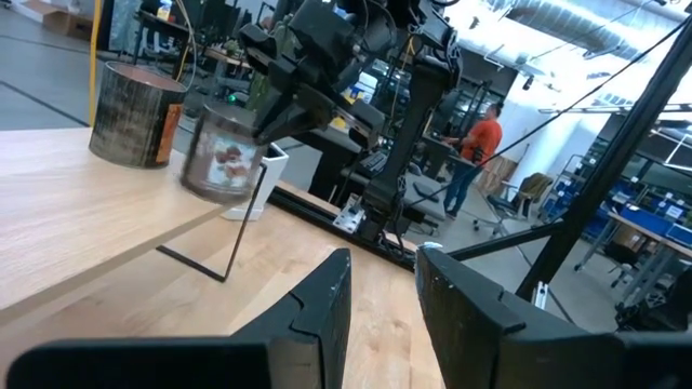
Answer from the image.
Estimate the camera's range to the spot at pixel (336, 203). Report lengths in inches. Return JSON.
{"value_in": 44.9}
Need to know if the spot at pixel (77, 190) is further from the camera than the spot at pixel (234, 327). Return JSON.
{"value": false}
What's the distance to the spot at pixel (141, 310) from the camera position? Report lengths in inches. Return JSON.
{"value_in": 15.1}
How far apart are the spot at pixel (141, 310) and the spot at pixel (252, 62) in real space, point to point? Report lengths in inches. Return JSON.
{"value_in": 12.1}
